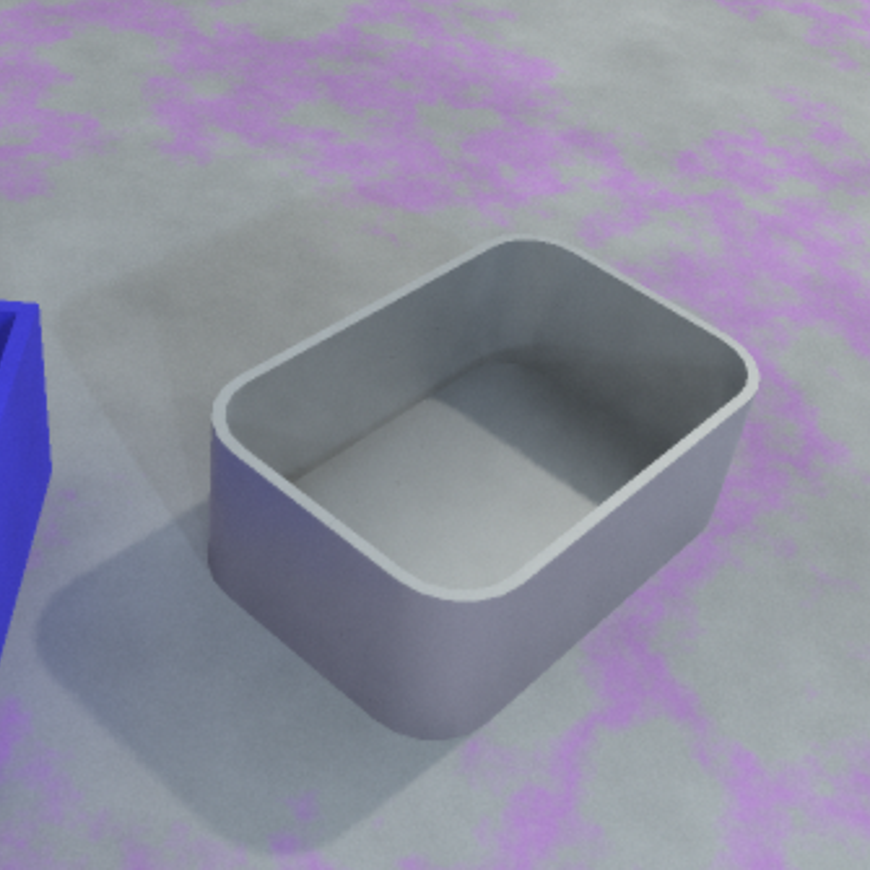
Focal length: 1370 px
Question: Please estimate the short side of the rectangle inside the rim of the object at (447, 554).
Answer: 3 inches

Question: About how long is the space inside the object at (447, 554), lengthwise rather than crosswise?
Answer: 4 inches

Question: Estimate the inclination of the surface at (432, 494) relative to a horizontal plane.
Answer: 0 degrees

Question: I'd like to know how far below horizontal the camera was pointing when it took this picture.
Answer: 42 degrees

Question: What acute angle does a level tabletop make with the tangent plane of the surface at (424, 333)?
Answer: 90 degrees

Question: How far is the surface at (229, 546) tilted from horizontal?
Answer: 90 degrees

